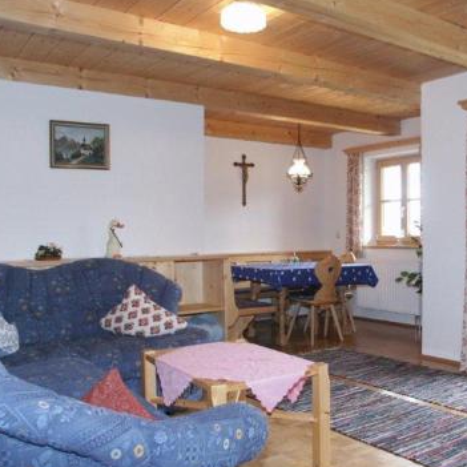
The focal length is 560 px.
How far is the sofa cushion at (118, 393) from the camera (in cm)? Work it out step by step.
Opposite edges: (110, 368), (150, 419)
Physical size ≈ 20.6 cm
Apparent size = √((150 − 110)² + (419 − 368)²) = 65 px
Depth = focal length × physical size ÷ apparent size = 560 × 20.6 ÷ 65 = 177.5 cm
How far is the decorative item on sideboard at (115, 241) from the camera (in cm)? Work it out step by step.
Opposite edges: (116, 219), (112, 258)
Physical size ≈ 30.8 cm
Apparent size = √((116 − 112)² + (258 − 219)²) = 39 px
Depth = focal length × physical size ÷ apparent size = 560 × 30.8 ÷ 39 = 442.3 cm
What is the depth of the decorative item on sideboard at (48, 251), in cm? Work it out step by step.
Opposite edges: (34, 253), (63, 252)
Physical size ≈ 21.0 cm
Apparent size = √((63 − 34)² + (253 − 252)²) = 29 px
Depth = focal length × physical size ÷ apparent size = 560 × 21.0 ÷ 29 = 405.5 cm
